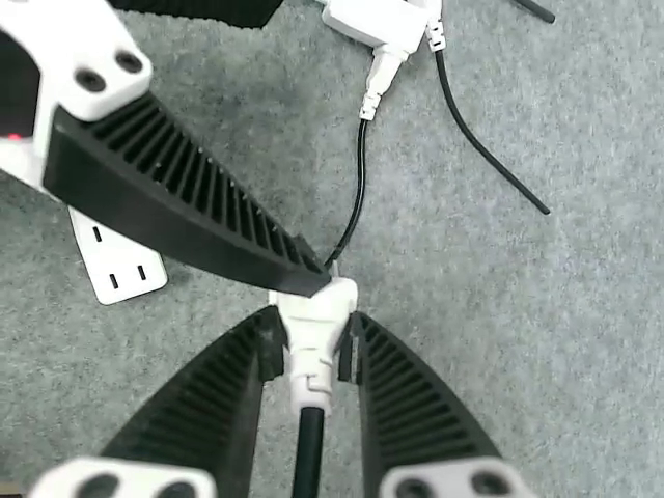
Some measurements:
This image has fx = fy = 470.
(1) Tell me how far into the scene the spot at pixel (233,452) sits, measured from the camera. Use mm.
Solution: 85 mm
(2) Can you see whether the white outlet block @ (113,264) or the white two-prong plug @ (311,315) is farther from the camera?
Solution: the white outlet block
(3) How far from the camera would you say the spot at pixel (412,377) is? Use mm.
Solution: 102 mm
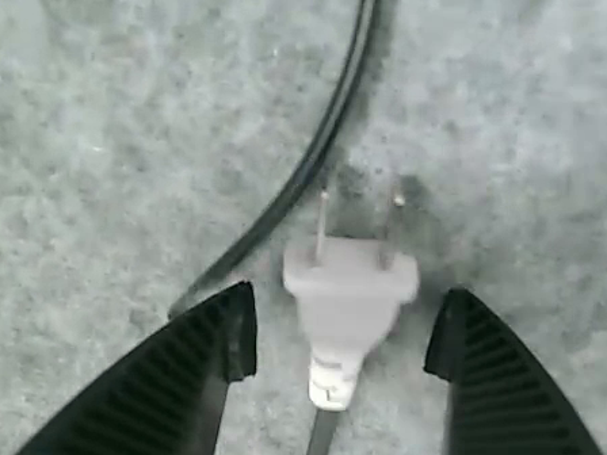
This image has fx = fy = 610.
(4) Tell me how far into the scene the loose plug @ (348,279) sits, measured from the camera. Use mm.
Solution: 111 mm
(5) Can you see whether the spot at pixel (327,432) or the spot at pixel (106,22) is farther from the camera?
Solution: the spot at pixel (327,432)
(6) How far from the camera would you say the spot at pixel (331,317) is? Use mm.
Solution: 114 mm
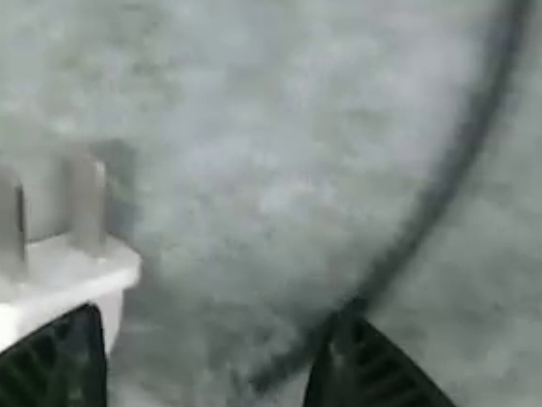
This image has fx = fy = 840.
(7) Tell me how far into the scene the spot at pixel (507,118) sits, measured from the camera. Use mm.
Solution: 126 mm
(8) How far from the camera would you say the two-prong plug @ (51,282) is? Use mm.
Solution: 122 mm
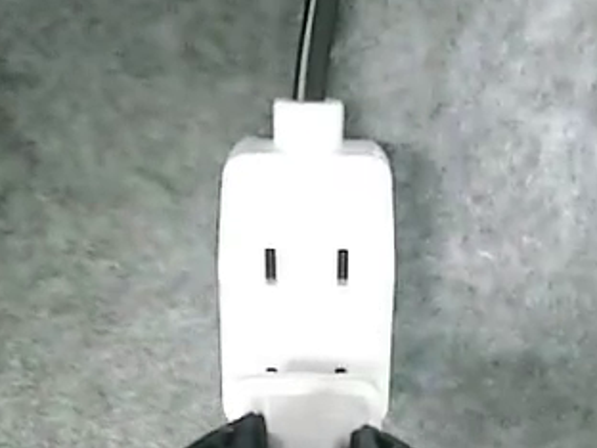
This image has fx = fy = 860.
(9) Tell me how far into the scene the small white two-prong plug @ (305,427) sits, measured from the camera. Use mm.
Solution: 130 mm
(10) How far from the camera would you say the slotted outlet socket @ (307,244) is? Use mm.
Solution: 138 mm
